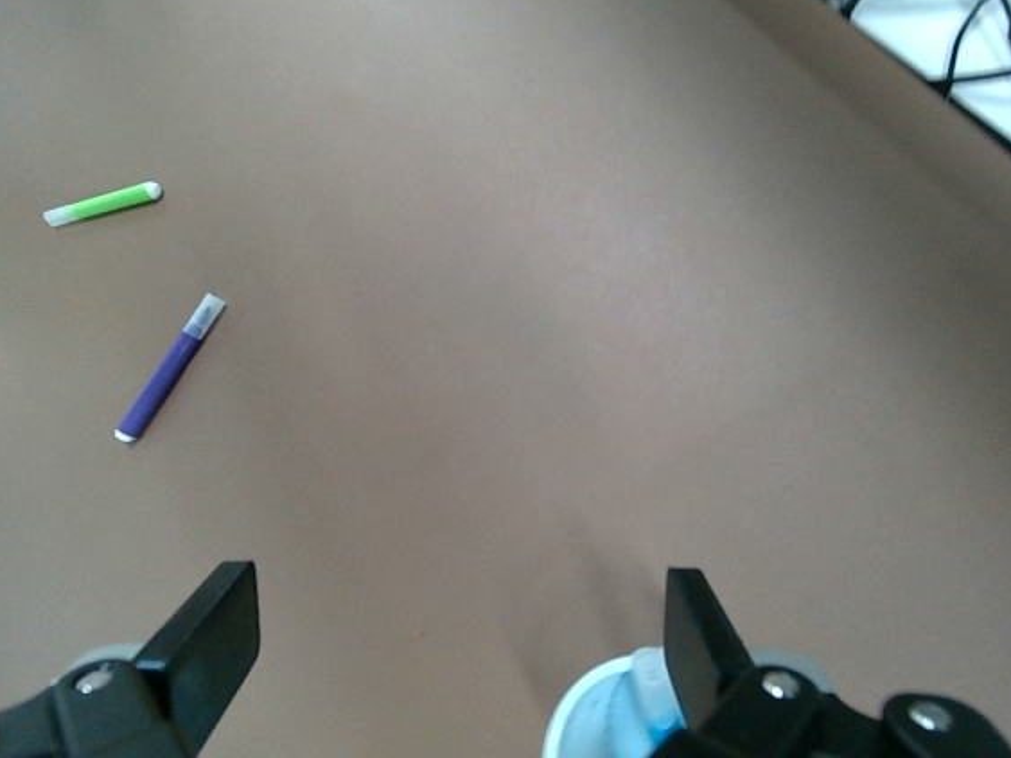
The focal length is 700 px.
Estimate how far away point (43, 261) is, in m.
0.651
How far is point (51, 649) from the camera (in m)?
0.507
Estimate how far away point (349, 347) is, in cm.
49.8
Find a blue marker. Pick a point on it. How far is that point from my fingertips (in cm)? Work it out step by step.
Where the fingertips would meet: at (468, 582), depth ≈ 16.4 cm
Blue marker: at (189, 343), depth ≈ 54.1 cm
Ahead = object depth - fingertip depth = 54.1 - 16.4 = 37.7 cm
Right of the fingertips ≈ -24.3 cm
Down from the fingertips ≈ -4.9 cm
Total distance = √(ahead² + right² + down²) = √(37.7² + (-24.3)² + (-4.9)²) = 45.1 cm
